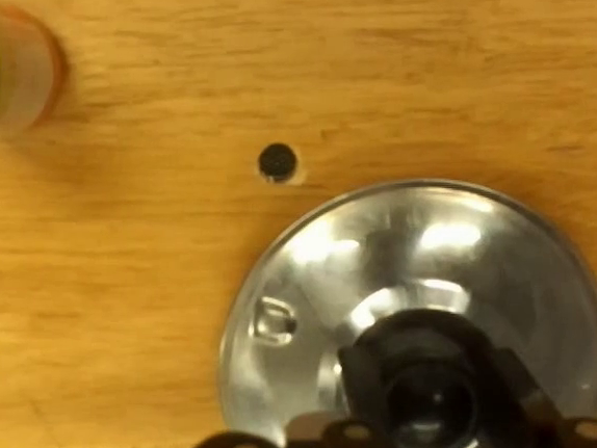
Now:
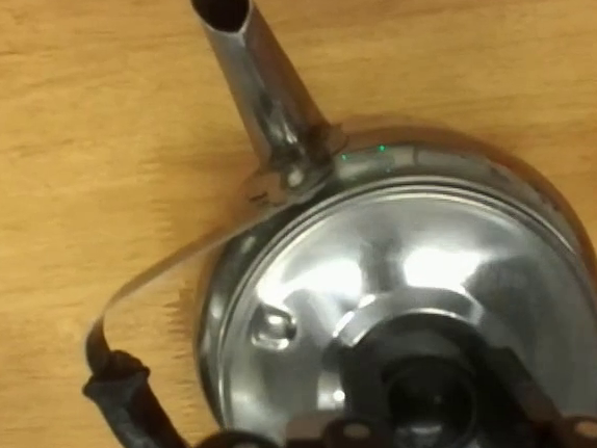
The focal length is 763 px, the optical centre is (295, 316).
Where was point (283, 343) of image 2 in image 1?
moved
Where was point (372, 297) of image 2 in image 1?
moved
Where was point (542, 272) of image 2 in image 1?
moved
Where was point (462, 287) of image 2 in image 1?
moved
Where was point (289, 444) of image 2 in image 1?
on the gripper
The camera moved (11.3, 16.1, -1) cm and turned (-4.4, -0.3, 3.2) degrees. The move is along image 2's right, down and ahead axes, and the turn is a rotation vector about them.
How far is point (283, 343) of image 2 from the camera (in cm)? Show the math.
In image 1: it moved, so can't triangulate
Depth by eye ≈ 17.2 cm
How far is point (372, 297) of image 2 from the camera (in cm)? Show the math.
In image 1: it moved, so can't triangulate
Depth by eye ≈ 16.9 cm
